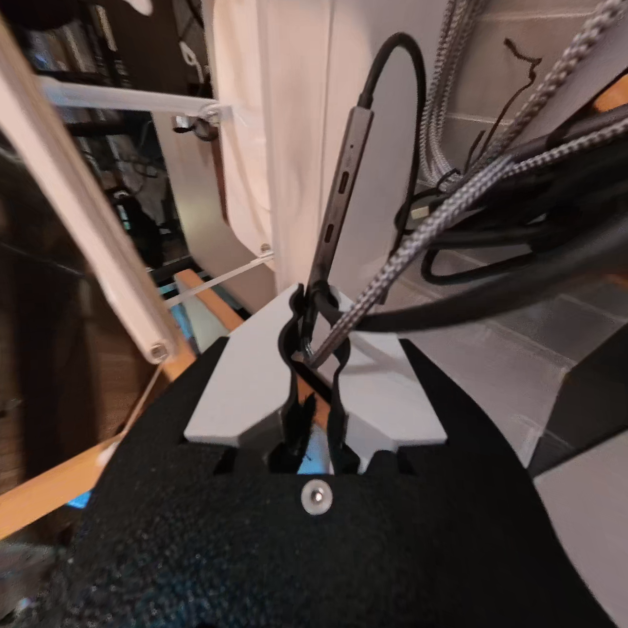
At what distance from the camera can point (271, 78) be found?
0.668 feet

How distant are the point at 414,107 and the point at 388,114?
0.017 m

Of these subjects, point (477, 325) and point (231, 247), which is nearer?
point (477, 325)

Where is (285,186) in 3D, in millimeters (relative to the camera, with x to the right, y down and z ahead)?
(-26, -118, 243)

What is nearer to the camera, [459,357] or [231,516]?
[231,516]

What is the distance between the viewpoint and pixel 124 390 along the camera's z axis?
8.24 inches

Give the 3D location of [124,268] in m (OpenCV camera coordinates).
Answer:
(-0.113, -0.027, 0.157)

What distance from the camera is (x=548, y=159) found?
0.293ft

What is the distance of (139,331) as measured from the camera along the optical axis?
0.540 ft

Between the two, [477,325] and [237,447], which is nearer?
[237,447]

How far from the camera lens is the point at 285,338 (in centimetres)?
9.7

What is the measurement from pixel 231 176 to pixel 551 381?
0.346m

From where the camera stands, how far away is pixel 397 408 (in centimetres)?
7.1

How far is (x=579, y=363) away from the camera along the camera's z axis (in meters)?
0.152

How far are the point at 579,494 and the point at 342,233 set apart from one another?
0.263 metres

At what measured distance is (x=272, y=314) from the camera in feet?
0.354

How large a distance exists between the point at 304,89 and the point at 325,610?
0.834ft
